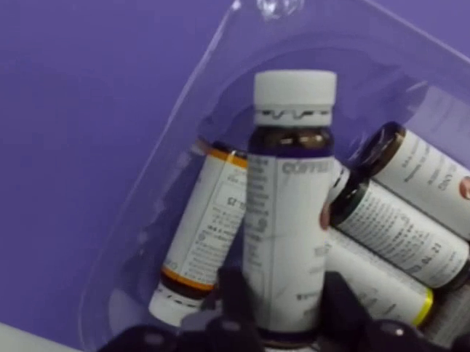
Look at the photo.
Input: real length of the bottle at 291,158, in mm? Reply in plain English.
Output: About 77 mm, I think.
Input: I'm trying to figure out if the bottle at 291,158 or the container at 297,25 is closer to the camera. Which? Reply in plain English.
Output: Closer: the bottle
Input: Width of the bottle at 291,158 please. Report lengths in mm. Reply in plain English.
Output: Around 21 mm, I'd say.
